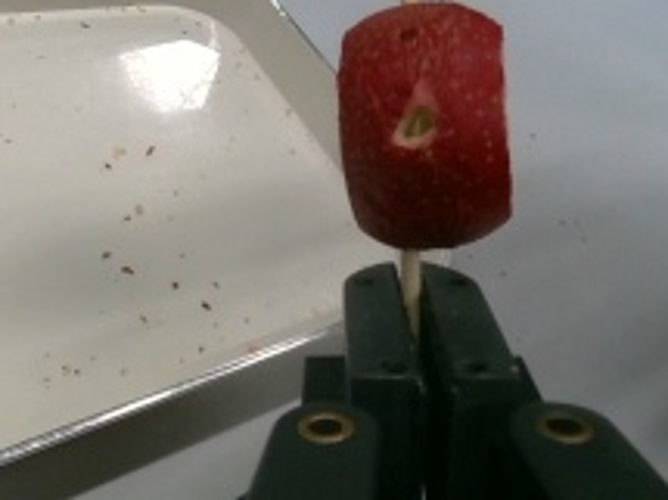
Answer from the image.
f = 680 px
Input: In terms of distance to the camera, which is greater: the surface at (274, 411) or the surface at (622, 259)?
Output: the surface at (622, 259)
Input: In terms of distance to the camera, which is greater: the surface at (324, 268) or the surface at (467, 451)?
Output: the surface at (324, 268)
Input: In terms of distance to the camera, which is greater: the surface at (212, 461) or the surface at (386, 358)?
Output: the surface at (212, 461)
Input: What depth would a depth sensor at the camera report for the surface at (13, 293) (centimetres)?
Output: ~14.7 cm
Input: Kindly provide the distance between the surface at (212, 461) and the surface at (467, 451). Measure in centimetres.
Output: ~8.1 cm
